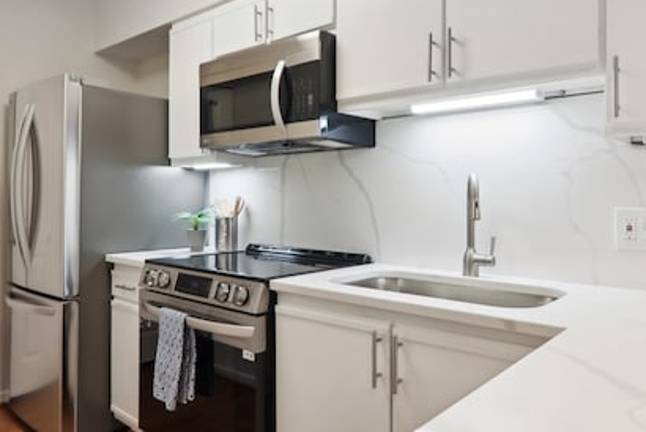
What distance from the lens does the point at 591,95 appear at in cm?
172

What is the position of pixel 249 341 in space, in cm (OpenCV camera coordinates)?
(-26, 43, 178)

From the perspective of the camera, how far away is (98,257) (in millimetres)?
2554

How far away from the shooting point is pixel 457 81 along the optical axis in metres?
1.68

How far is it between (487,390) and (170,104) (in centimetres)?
243

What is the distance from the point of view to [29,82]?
3119 mm

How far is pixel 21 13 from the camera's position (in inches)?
120

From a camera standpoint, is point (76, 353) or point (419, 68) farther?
point (76, 353)

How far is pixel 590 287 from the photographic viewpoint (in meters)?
1.69

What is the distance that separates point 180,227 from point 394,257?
133 cm

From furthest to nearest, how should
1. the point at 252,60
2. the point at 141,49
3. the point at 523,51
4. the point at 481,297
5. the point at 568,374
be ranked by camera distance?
the point at 141,49 → the point at 252,60 → the point at 481,297 → the point at 523,51 → the point at 568,374

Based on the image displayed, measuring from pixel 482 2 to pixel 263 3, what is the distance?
1.04 meters

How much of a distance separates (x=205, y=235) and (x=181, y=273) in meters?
0.81

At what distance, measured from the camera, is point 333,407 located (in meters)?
1.62

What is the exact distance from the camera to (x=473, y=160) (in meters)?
1.98

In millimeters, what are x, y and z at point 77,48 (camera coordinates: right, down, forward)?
(-1622, -1112, 3305)

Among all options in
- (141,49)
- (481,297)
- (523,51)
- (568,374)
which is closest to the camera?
(568,374)

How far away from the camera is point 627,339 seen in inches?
41.9

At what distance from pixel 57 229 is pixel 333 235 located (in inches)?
53.0

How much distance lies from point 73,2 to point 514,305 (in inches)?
127

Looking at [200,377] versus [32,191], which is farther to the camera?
[32,191]

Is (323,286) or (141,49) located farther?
(141,49)

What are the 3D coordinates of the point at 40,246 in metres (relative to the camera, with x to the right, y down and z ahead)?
(-1.45, 0.16, 2.59)
